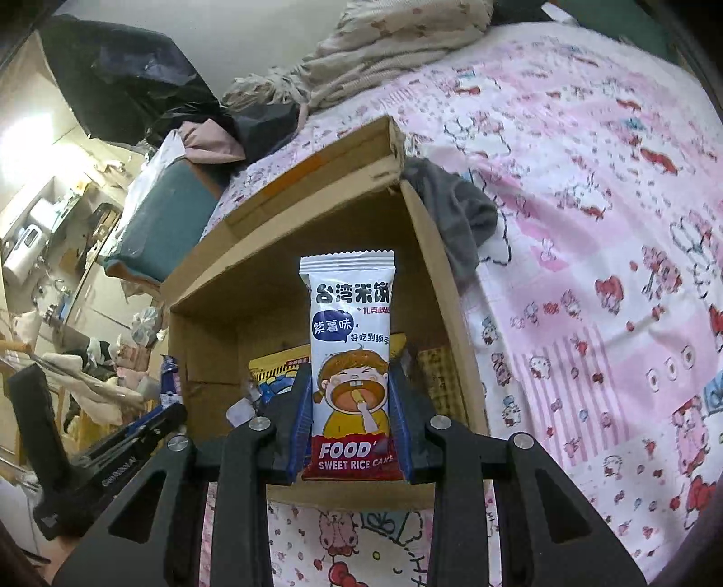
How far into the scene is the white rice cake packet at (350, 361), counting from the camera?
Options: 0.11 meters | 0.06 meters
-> 0.11 meters
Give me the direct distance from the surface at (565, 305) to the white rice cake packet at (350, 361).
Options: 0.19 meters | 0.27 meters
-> 0.19 meters
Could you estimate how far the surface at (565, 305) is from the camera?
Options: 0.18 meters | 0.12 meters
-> 0.18 meters
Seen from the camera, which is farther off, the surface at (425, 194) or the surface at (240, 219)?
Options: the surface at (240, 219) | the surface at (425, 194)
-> the surface at (240, 219)
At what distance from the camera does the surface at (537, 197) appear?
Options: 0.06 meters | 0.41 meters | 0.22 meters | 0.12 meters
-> 0.22 meters
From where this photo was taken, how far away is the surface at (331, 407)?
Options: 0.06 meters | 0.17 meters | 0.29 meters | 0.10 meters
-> 0.10 meters
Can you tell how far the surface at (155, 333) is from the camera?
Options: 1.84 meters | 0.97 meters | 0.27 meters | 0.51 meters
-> 1.84 meters
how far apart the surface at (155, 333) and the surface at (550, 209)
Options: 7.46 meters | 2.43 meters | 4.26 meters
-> 2.43 meters
